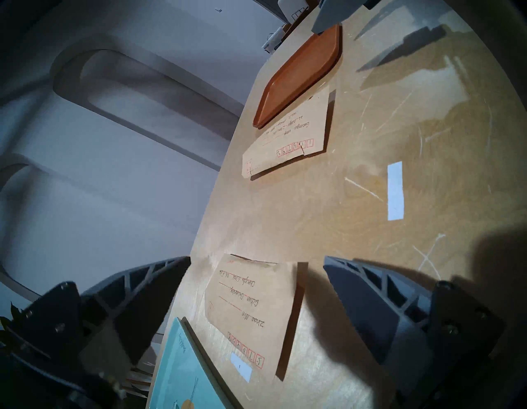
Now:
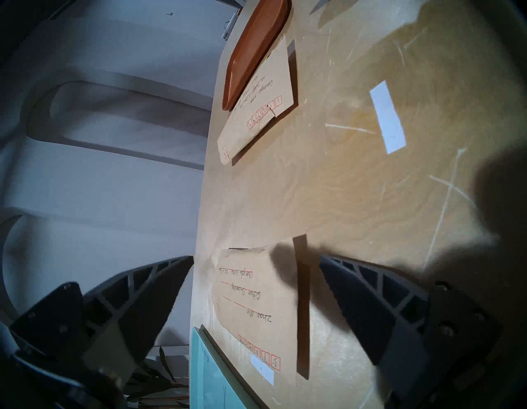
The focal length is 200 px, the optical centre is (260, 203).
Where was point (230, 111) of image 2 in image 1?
[259, 129]
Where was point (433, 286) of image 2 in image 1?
on the gripper
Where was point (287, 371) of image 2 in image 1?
[267, 370]
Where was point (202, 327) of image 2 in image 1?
[184, 319]
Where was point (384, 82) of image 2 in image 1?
[401, 162]
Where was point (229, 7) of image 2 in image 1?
[275, 18]
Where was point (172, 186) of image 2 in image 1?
[180, 176]
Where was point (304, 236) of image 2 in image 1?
[306, 263]
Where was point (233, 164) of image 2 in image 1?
[252, 179]
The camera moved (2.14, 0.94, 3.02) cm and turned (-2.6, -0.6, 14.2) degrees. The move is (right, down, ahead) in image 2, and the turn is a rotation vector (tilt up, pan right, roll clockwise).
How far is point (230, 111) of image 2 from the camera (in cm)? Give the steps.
Match in image 1: (259, 129)
Lens distortion: small
With the camera's turn undone = (259, 129) rotated by (2.6, 0.6, -14.2) degrees = (242, 121)
Parallax in x = 242 − 230 = 12 px
Pixels from centre = 242 − 260 = -18 px
Depth = (focal length × move right − pixels from centre × move ahead) ÷ parallax = (200 × 2.14 − (-18) × 3.02) ÷ 12 = (428 − (-54.36)) ÷ 12 = 482.36 ÷ 12 = 40.2 cm
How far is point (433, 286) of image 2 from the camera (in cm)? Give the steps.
Match in image 1: it moves with the camera, so can't triangulate
Depth ≈ 6.5 cm
